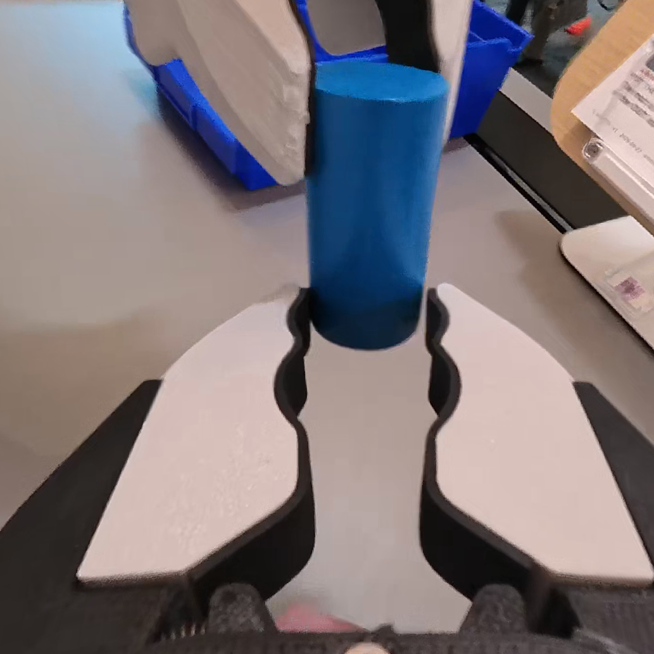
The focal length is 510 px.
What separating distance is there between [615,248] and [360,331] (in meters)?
0.400

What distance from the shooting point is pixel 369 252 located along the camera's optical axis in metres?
0.108

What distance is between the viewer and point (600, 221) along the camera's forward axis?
1.495 ft

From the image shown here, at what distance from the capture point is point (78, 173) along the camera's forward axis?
395 mm

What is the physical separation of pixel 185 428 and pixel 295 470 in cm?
2.1

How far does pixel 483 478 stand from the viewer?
74 mm

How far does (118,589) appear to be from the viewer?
6.4cm

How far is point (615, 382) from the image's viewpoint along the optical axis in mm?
339

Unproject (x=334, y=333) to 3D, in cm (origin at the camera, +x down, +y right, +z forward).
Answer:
(0.1, 0.3, 12.6)

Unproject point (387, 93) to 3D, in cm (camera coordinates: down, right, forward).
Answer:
(-4.3, 1.2, 9.3)

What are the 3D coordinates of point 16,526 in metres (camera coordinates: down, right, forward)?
(0.027, -0.041, 0.072)

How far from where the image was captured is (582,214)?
458 millimetres

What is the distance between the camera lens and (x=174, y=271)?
0.349m

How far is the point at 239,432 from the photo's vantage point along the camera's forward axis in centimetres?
8.4
